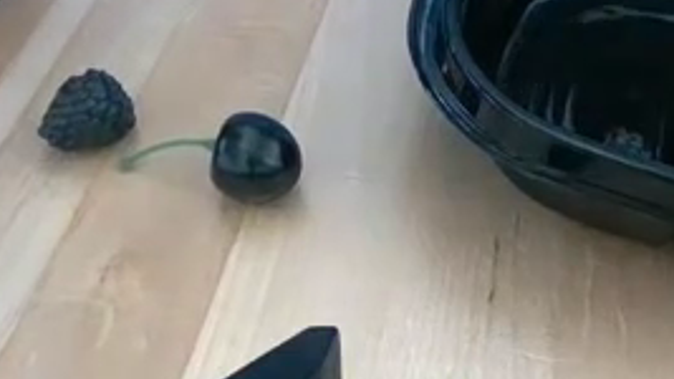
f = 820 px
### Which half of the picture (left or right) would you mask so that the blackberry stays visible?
right

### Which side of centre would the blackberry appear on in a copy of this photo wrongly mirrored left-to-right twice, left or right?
left

